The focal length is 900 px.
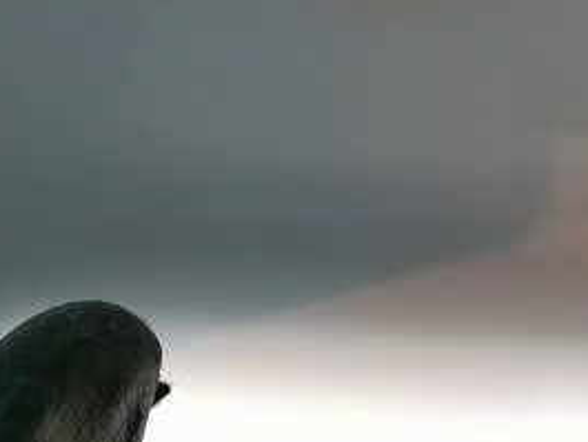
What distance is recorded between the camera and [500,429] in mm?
322

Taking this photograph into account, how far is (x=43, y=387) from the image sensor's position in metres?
0.08

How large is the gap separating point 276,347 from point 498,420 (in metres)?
0.10

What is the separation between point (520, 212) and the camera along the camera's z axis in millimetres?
441

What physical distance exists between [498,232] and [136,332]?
36.6 centimetres

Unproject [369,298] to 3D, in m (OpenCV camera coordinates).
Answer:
(0.034, 0.035, 0.400)

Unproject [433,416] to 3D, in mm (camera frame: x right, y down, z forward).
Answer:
(52, 73, 331)

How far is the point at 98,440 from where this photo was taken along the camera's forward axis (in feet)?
0.28

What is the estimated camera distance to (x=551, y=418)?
0.33 metres

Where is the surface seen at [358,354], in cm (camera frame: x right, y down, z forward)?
(2.7, 5.4, 36.5)

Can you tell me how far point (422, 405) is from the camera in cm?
33.6

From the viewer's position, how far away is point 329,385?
0.35 m

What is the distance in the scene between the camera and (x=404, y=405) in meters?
0.34

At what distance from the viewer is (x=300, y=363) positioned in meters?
0.36
